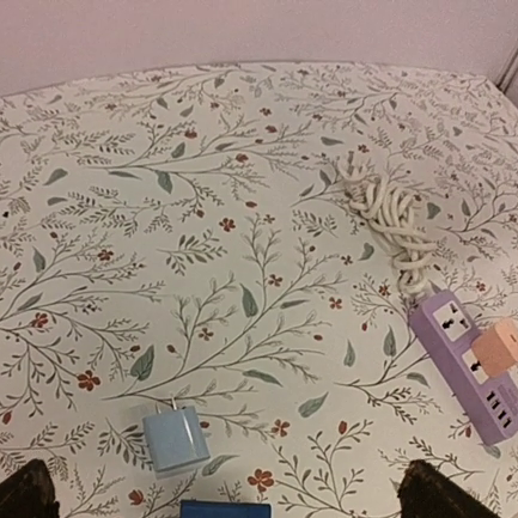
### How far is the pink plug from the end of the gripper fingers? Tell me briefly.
It measures 31.7cm.

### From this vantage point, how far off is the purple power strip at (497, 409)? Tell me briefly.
Looks like 30.5cm.

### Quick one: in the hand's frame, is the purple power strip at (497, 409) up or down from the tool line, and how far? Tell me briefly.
It's 14.9cm down in the gripper's frame.

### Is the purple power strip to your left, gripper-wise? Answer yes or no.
no

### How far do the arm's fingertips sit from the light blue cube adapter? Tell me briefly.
About 20.4cm straight-line.

